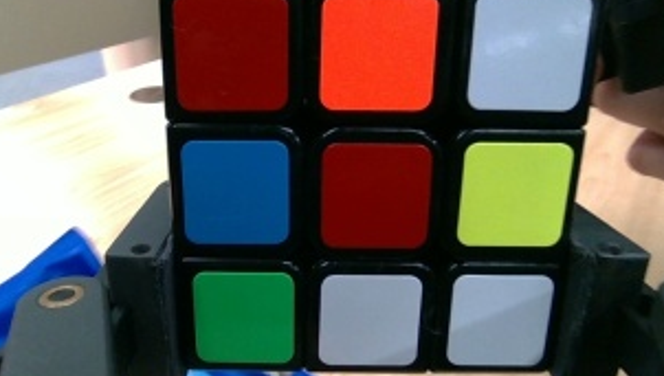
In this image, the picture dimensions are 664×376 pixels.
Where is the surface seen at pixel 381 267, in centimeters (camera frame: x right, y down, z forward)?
(0.8, 1.3, 7.8)

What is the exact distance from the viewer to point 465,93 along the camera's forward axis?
72 mm

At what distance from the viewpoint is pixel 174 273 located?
7.7cm

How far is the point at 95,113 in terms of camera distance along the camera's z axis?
42.7 cm

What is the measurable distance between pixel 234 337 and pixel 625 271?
0.062m

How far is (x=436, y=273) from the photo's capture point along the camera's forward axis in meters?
0.079

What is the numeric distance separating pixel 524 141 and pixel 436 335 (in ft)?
0.113

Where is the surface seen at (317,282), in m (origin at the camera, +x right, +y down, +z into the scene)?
(-0.002, 0.016, 0.078)

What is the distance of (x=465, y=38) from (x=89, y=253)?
0.197 m

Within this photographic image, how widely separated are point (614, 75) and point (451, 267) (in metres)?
0.153

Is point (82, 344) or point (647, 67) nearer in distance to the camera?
point (82, 344)

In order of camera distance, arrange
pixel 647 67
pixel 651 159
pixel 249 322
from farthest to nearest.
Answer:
1. pixel 651 159
2. pixel 647 67
3. pixel 249 322

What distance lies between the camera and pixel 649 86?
174mm

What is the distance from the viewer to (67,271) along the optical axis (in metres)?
0.204

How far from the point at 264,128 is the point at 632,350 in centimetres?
6.4

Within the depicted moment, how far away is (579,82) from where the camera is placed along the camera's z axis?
73 millimetres

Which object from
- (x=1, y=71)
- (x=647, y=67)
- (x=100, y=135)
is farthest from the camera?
(x=1, y=71)

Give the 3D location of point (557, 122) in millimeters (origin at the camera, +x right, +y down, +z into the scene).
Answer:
(34, -10, 74)

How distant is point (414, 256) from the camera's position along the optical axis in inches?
3.10

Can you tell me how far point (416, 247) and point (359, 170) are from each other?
0.016 metres

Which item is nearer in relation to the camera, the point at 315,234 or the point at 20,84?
the point at 315,234

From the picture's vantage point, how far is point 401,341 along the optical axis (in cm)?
8.1

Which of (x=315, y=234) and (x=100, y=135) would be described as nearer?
(x=315, y=234)
